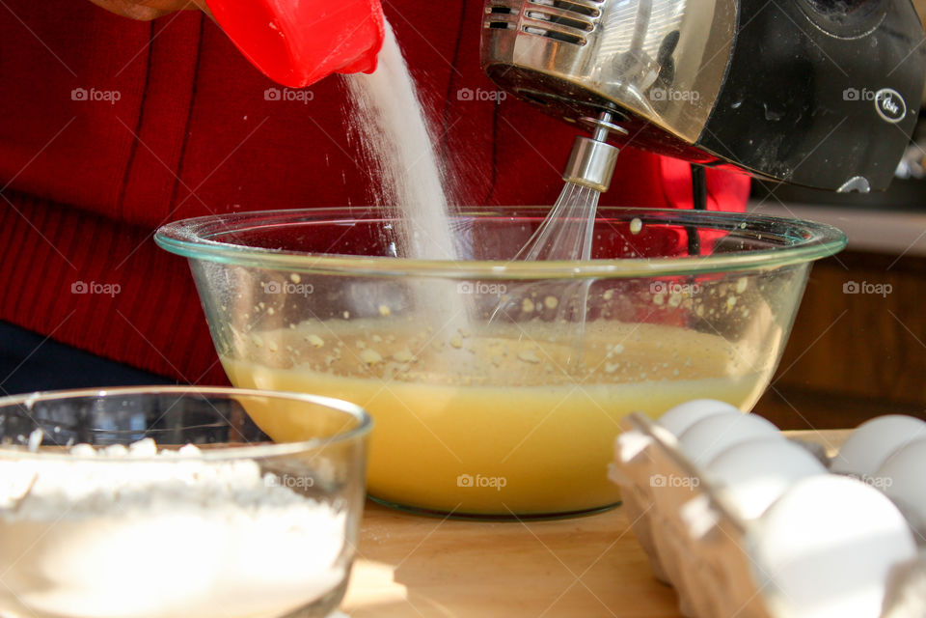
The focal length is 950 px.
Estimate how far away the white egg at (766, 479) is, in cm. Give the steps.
Endpoints: (721, 496), (801, 445)
True size: about 3.3 cm
Size in the image = sqrt((801 - 721)^2 + (496 - 445)^2) = 95 px
Depth = focal length * true size / size in the image = 950 * 3.3 / 95 = 33.0 cm
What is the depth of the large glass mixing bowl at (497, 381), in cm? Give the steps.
Endpoints: (154, 239), (845, 239)
True size: about 33.9 cm
Size in the image = 845 - 154 = 691 px
Depth = focal length * true size / size in the image = 950 * 33.9 / 691 = 46.6 cm
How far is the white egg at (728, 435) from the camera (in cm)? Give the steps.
Endpoints: (683, 453), (767, 421)
True size: about 3.4 cm
Size in the image = sqrt((767 - 683)^2 + (453 - 421)^2) = 90 px
Depth = focal length * true size / size in the image = 950 * 3.4 / 90 = 35.9 cm
